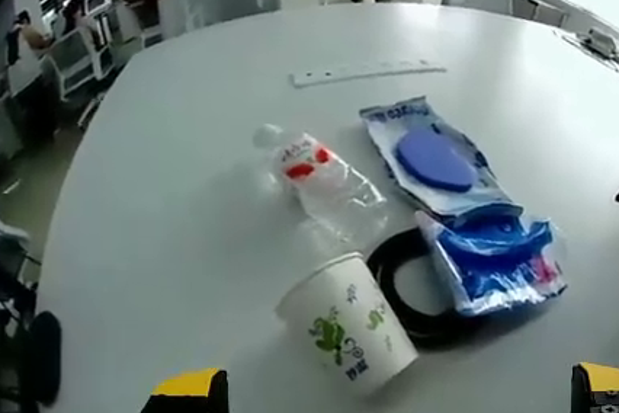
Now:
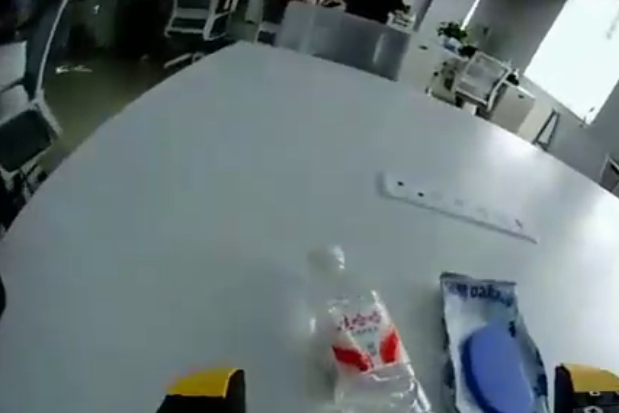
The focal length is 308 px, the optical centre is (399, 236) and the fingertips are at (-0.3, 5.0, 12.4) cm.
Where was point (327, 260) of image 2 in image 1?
[266, 136]
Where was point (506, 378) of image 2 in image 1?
[441, 161]
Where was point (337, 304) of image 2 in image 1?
[277, 148]
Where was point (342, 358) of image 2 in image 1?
[293, 175]
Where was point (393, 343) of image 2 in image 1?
[323, 151]
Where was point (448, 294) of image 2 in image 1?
[369, 123]
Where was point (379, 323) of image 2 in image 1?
[311, 145]
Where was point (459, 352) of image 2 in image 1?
[392, 154]
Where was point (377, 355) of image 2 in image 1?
[314, 161]
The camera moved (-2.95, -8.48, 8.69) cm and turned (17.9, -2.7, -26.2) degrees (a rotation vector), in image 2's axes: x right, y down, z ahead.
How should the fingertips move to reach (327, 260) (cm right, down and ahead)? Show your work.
Match in image 1: (266, 136)
Lens distortion: too large to triangulate
Depth by eye ≈ 24.5 cm
Right of the camera ≈ -5.9 cm
Down from the camera ≈ 1.9 cm
Offset = (right, down, depth) - fingertips = (-5.9, 1.9, 24.5) - (-0.3, 5.0, 12.4) = (-5.6, -3.1, 12.1) cm
Between the fingers? no
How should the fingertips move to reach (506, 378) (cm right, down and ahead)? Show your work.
Match in image 1: (441, 161)
Lens distortion: too large to triangulate
Depth by eye ≈ 26.0 cm
Right of the camera ≈ 10.2 cm
Down from the camera ≈ 13.6 cm
Offset = (right, down, depth) - fingertips = (10.2, 13.6, 26.0) - (-0.3, 5.0, 12.4) = (10.5, 8.6, 13.6) cm
Between the fingers? no
